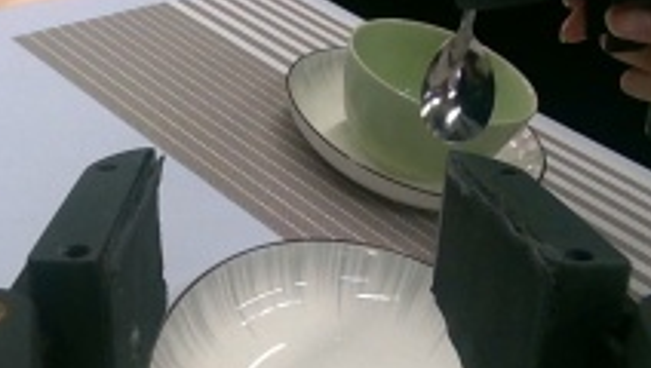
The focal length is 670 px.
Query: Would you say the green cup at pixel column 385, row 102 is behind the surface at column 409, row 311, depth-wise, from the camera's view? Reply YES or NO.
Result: YES
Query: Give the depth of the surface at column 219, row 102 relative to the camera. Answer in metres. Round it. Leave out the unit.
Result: 0.46
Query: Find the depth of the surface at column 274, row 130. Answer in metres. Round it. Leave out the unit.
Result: 0.45
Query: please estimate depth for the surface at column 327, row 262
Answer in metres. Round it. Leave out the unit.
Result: 0.31
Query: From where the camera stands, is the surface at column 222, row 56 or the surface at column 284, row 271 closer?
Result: surface at column 284, row 271
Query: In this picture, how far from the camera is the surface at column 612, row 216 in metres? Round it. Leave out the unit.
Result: 0.49
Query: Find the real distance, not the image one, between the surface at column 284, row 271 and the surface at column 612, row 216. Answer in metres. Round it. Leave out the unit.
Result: 0.29
